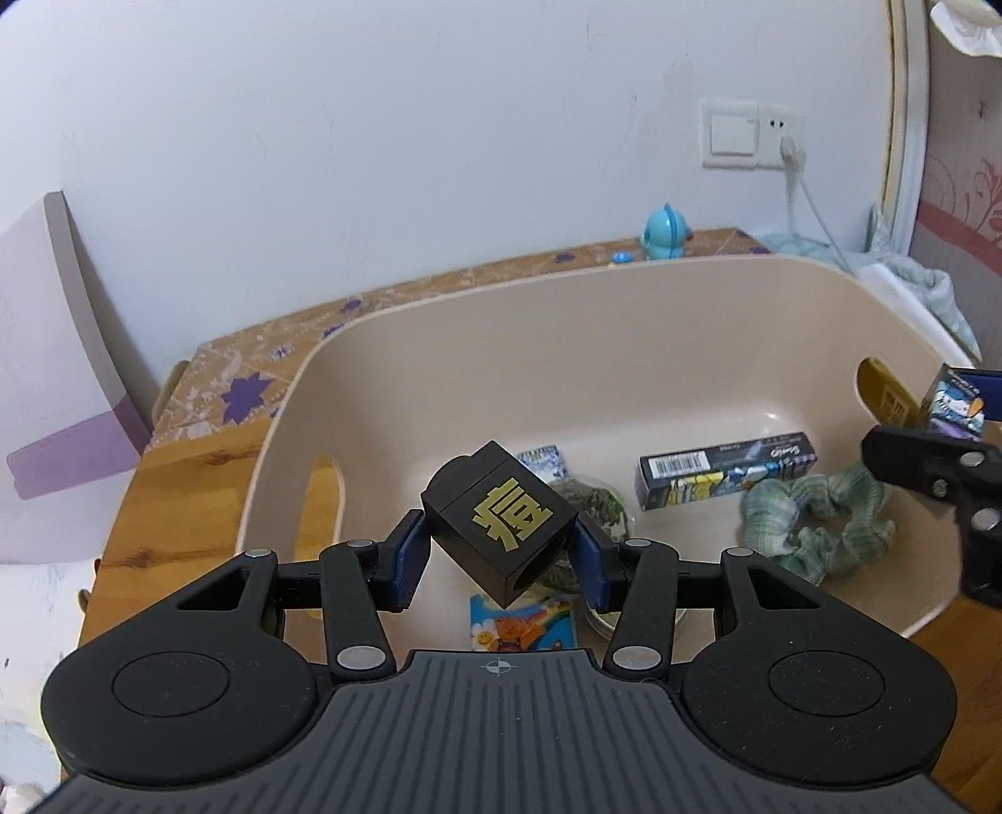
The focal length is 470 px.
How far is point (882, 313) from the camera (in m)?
0.179
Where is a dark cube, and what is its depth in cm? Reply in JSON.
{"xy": [495, 518], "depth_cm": 13.1}
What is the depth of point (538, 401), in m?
0.271
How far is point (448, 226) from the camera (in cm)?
49.5
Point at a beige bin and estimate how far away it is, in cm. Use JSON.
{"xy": [614, 365], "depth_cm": 26.1}
